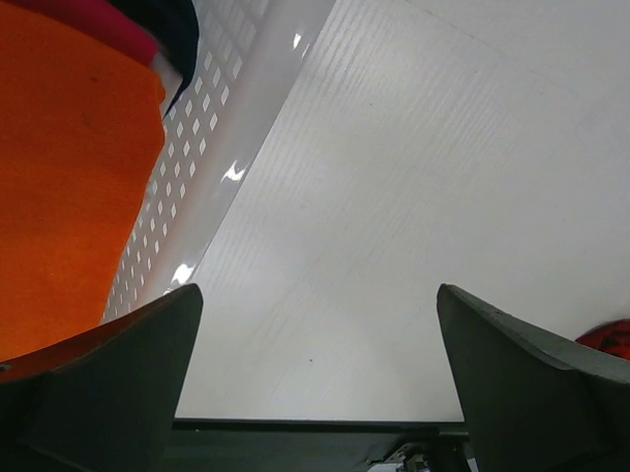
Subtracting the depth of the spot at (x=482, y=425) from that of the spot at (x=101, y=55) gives 1.0 inches.
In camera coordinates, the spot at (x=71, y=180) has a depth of 5.8 inches.
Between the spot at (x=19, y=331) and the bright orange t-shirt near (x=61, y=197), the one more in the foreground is the bright orange t-shirt near (x=61, y=197).
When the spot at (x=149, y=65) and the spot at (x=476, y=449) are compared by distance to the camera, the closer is the spot at (x=476, y=449).
